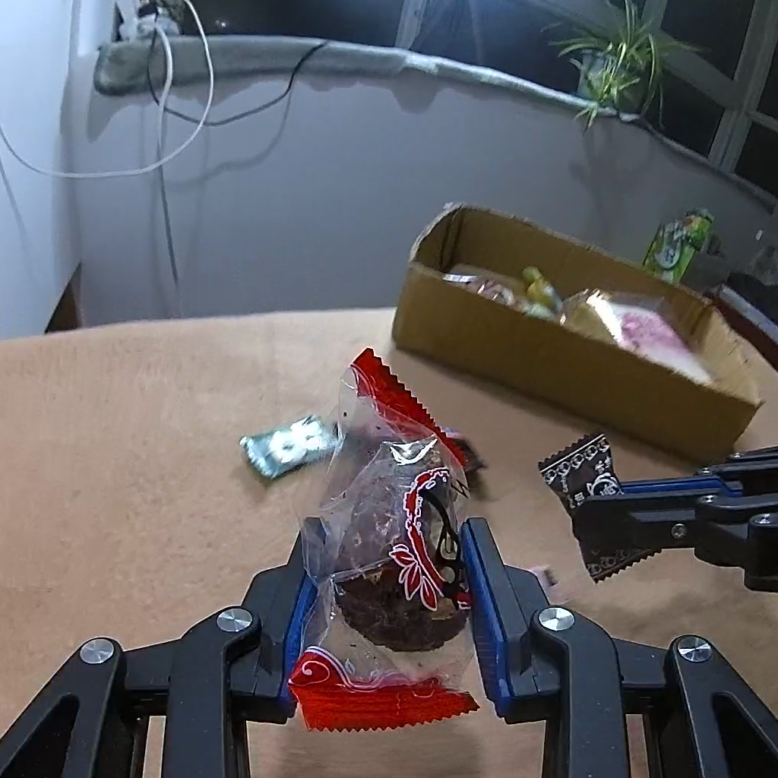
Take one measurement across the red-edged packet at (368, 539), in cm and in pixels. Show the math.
Actual span ≈ 3.4 cm
Endpoints: (303, 542), (458, 535)
Span in pixels = sqrt((458 - 303)^2 + (542 - 535)^2) = 155 px
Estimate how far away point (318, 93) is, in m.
0.53
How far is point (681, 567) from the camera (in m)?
0.22
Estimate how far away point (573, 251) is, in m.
0.38
